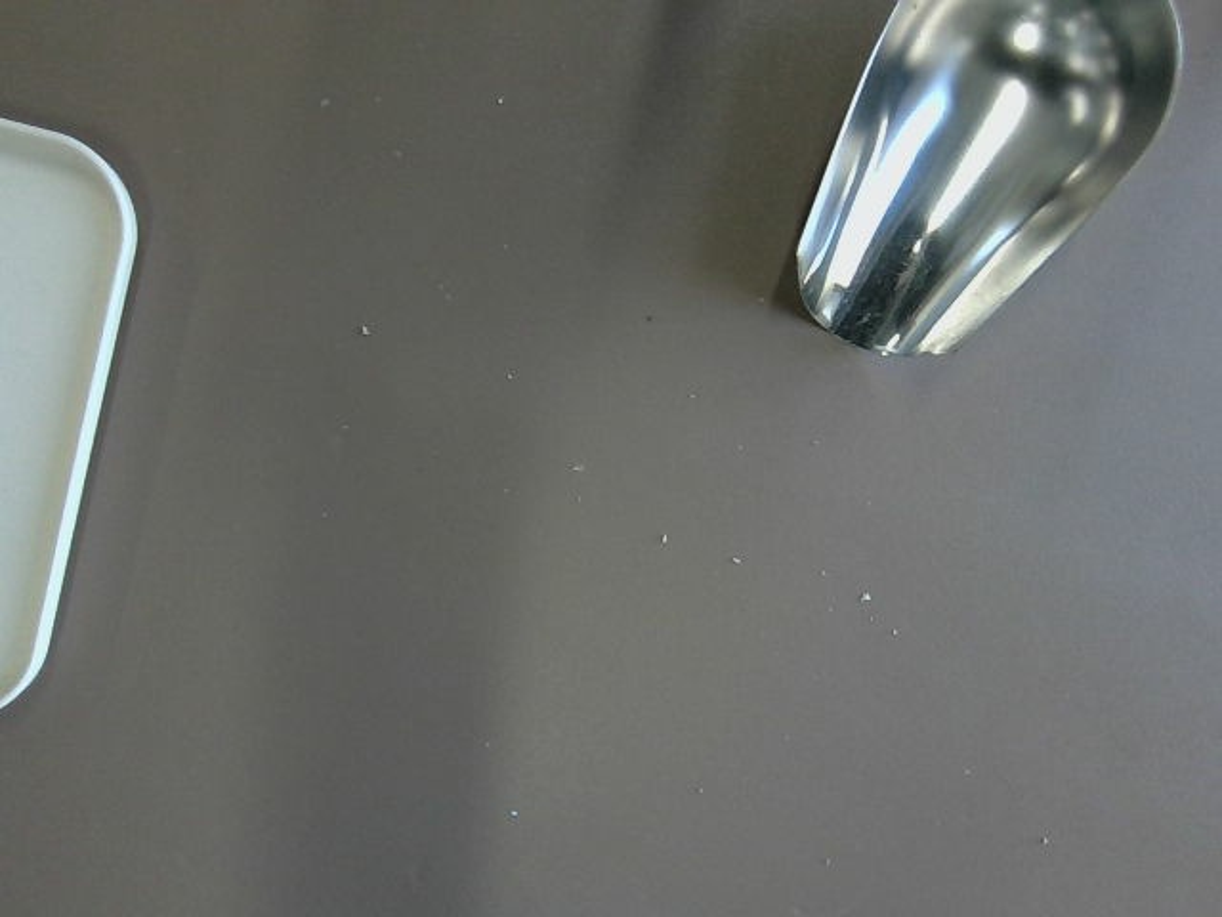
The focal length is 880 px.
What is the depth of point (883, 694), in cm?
34.2
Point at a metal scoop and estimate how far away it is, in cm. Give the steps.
Location: (984, 163)
Edges: (850, 102), (1095, 208)
Apparent span = sqrt((1095 - 850)**2 + (208 - 102)**2) = 267 px
Actual span ~ 9.1 cm
Depth = focal length * actual span / apparent span = 880 * 9.1 / 267 = 30.0 cm
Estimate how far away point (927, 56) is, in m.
0.298
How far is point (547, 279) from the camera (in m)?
0.331
